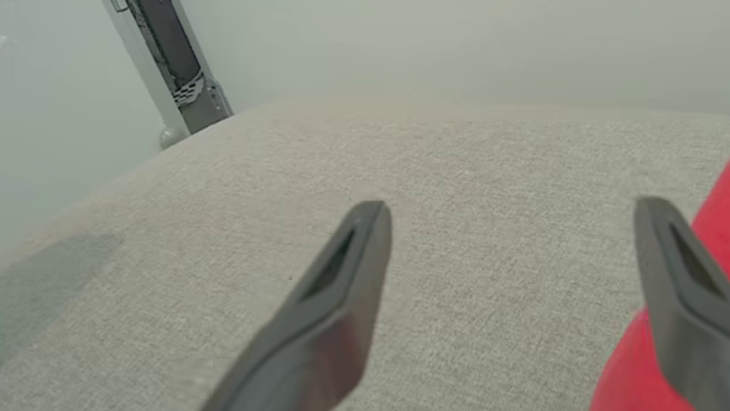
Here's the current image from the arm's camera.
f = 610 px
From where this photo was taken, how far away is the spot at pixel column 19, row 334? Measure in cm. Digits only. 38.5
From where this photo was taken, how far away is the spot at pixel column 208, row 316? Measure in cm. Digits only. 33.4
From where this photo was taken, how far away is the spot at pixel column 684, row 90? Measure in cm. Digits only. 63.9
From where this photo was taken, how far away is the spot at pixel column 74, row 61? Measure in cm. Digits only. 89.7
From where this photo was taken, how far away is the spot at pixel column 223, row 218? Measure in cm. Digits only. 41.9
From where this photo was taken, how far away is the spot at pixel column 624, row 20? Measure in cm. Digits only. 64.2
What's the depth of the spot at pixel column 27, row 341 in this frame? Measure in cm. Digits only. 37.6
